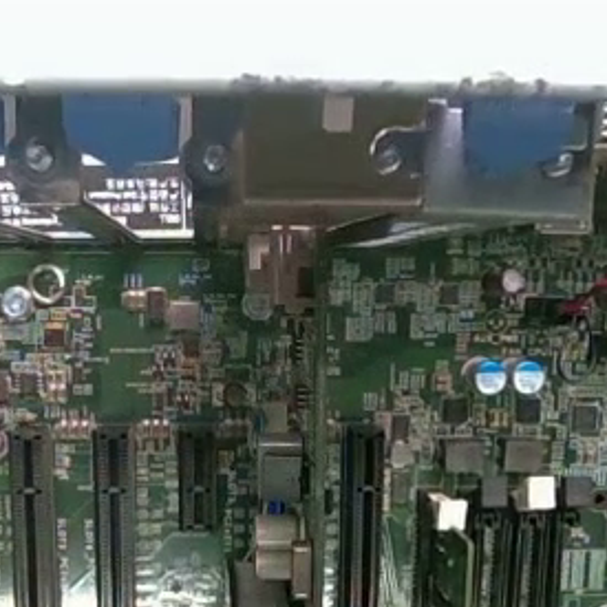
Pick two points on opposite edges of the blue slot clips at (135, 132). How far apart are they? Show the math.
Actual size: about 1.1 cm
Endpoints: (67, 132), (177, 132)
Size in pixels = 177 - 67 = 110 px
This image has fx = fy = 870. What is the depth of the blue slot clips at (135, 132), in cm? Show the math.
Depth = focal length * actual size / size in pixels = 870 * 1.1 / 110 = 8.7 cm
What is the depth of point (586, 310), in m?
0.197
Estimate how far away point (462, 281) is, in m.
0.213
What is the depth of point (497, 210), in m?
0.104
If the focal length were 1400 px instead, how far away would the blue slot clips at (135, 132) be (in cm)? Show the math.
Depth = focal length * actual size / size in pixels = 1400 * 1.1 / 110 = 14.0 cm
